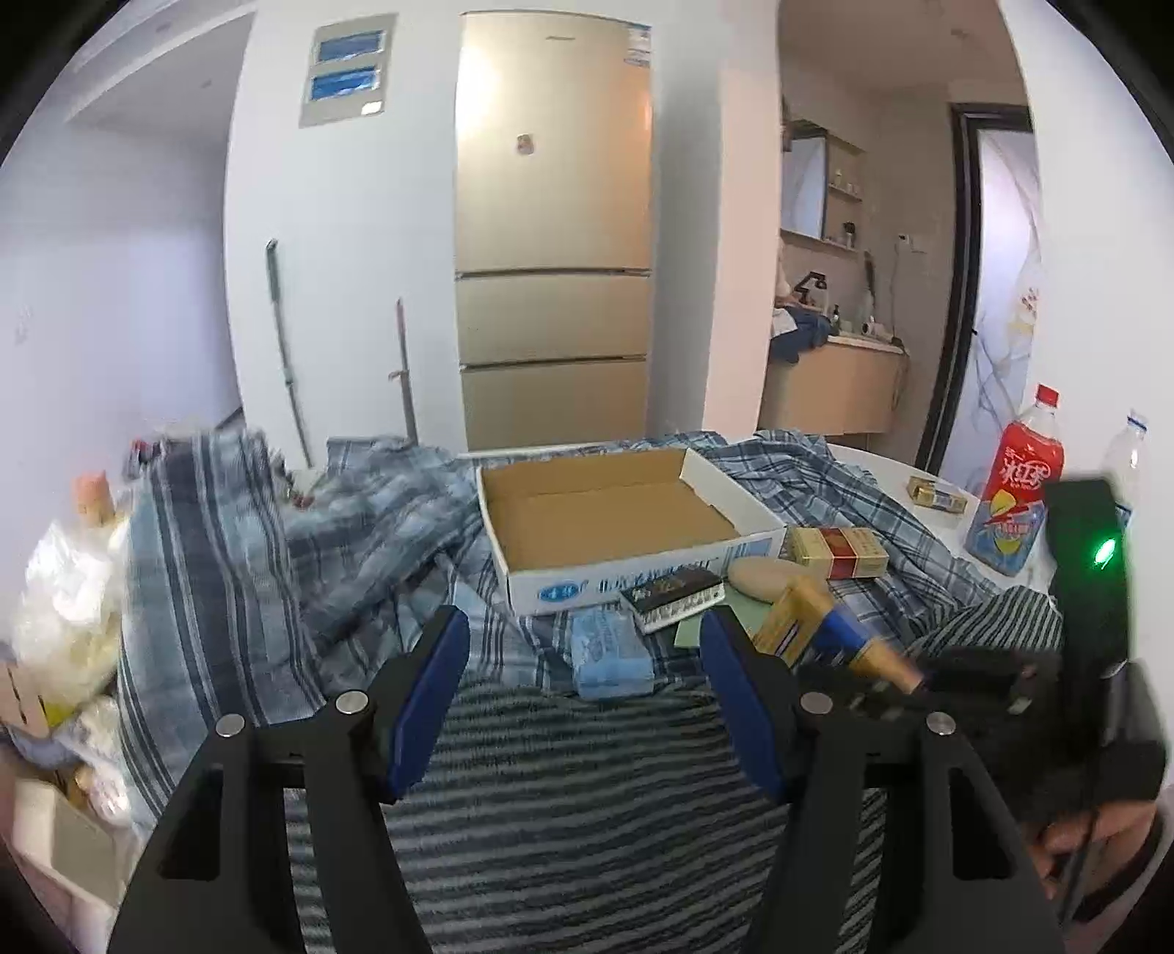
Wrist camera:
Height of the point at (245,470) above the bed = 12 cm
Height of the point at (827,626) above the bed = 7 cm
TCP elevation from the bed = 10 cm
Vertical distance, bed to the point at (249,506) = 10 cm
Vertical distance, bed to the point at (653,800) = 0 cm
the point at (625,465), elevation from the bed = 2 cm
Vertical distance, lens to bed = 19 cm
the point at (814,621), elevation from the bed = 7 cm
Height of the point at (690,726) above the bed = 0 cm
